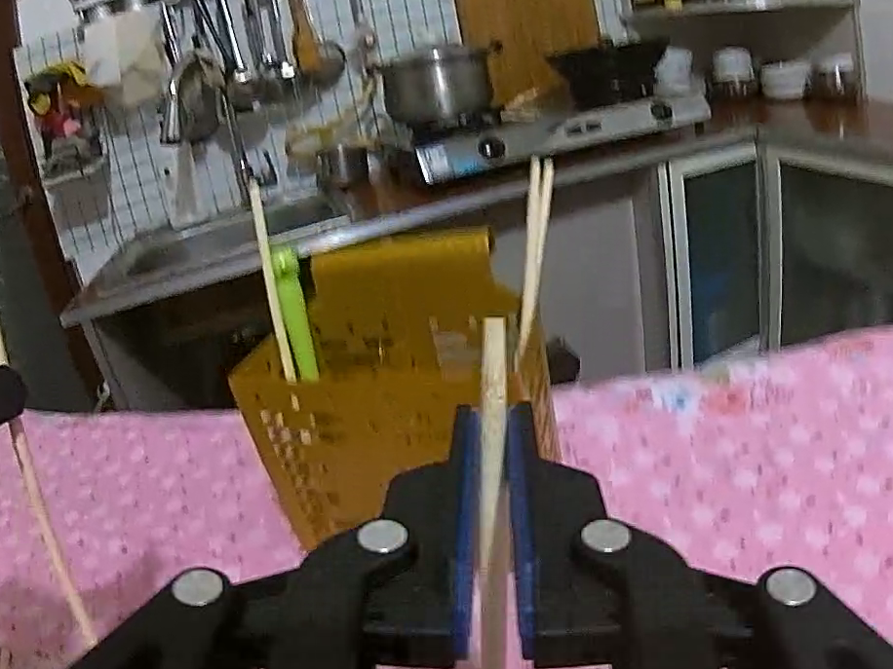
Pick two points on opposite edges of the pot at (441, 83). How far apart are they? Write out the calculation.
Physical span ≈ 23.8 cm
Edges: (383, 95), (490, 75)
Apparent span = √((490 − 383)² + (95 − 75)²) = 109 px
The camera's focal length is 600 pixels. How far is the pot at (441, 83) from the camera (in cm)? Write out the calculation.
Depth = focal length × physical span / apparent span = 600 × 23.8 / 109 = 131.0 cm
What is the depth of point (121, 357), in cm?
97.5
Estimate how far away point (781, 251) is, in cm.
135.1
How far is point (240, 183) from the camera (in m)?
1.436
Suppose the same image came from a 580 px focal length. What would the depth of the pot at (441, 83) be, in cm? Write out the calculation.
Depth = focal length × physical span / apparent span = 580 × 23.8 / 109 = 126.6 cm
